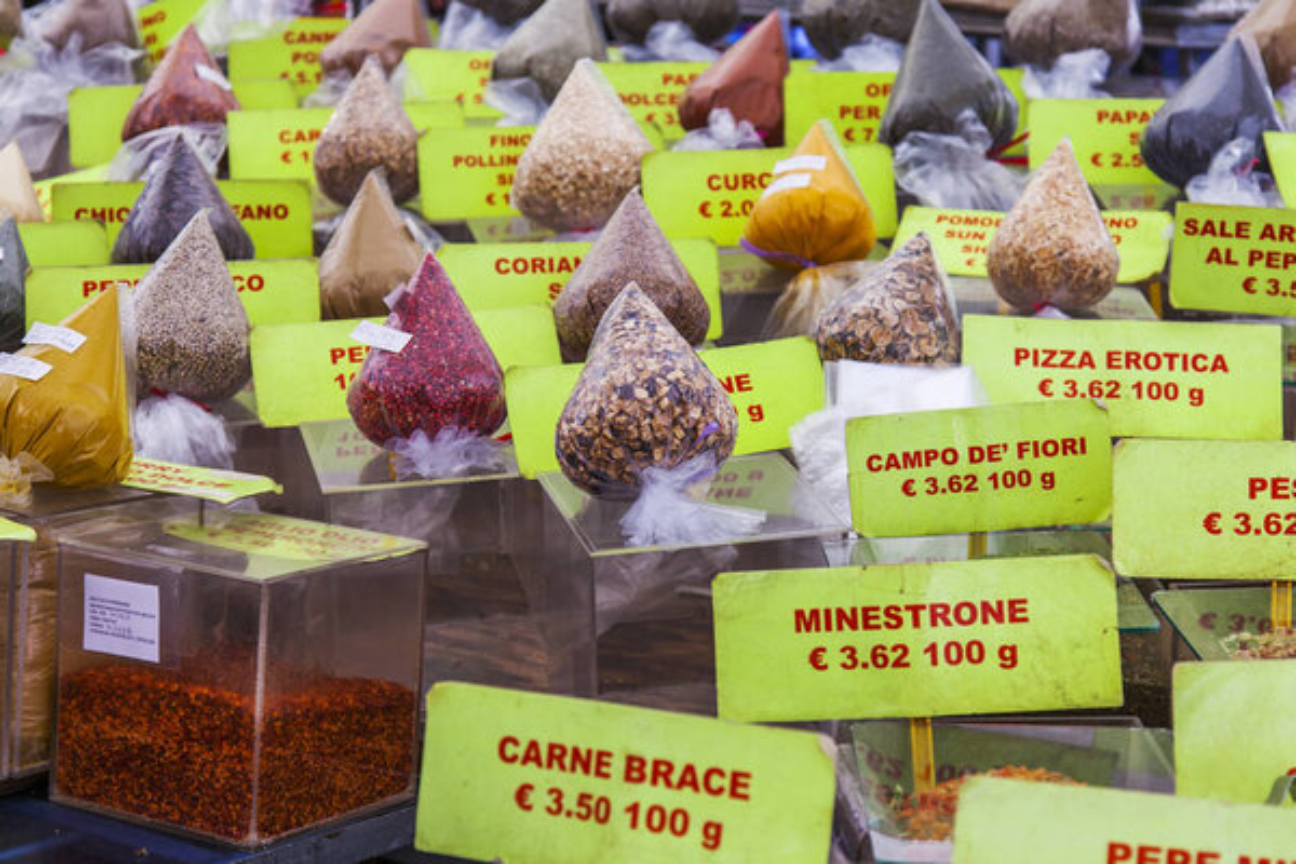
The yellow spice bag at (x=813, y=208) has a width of 7.7 cm.
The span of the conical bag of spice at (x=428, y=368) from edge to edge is 7.8 cm.
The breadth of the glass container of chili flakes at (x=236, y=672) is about 13.1 cm.
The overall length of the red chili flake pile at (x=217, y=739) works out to 14.0 cm.
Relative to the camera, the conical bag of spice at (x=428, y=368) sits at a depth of 115.7 cm.
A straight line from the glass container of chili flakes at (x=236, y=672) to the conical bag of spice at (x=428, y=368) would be 20.9 cm long.
